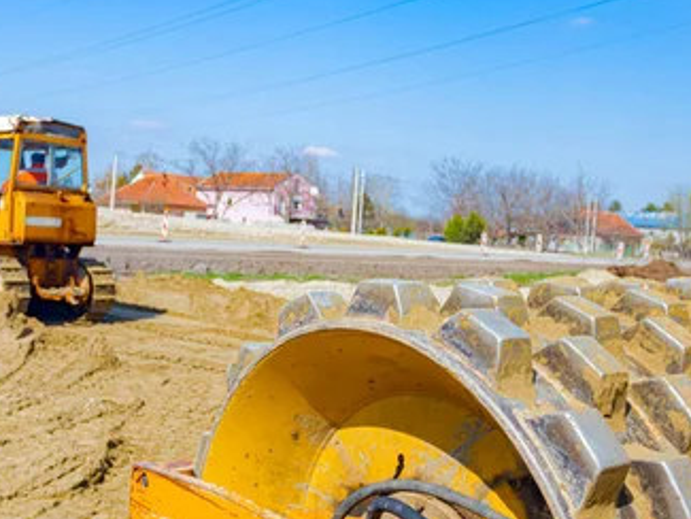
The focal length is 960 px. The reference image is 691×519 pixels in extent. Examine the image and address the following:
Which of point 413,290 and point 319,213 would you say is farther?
point 319,213

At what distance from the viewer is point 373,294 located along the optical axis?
2.16m

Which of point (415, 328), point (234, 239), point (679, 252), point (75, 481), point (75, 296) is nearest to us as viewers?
point (415, 328)

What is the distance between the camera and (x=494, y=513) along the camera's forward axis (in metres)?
1.82

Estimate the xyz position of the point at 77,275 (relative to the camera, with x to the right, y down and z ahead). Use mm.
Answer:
(-3712, 221, 13167)

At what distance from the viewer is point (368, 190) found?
72848 mm

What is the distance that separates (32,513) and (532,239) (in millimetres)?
64079

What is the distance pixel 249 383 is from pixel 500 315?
32.1 inches

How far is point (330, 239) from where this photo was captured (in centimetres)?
4294

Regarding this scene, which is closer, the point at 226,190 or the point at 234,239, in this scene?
the point at 234,239

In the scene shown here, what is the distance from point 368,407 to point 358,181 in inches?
2009

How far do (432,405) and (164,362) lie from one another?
27.6ft

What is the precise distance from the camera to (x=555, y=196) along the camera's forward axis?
242 ft

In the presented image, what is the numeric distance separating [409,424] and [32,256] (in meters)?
11.5

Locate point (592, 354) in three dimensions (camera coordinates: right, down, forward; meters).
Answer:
(0.49, 0.19, 1.93)

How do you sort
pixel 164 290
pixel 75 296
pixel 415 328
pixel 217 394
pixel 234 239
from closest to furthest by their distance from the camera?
pixel 415 328
pixel 217 394
pixel 75 296
pixel 164 290
pixel 234 239

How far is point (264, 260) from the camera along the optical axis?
2468 cm

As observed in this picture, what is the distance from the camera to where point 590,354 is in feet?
6.32

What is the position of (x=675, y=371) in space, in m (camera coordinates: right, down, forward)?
(0.78, 0.27, 2.30)

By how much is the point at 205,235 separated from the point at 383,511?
36307mm

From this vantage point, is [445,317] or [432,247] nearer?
[445,317]

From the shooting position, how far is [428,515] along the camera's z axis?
218 centimetres

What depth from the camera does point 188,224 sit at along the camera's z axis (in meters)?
39.8
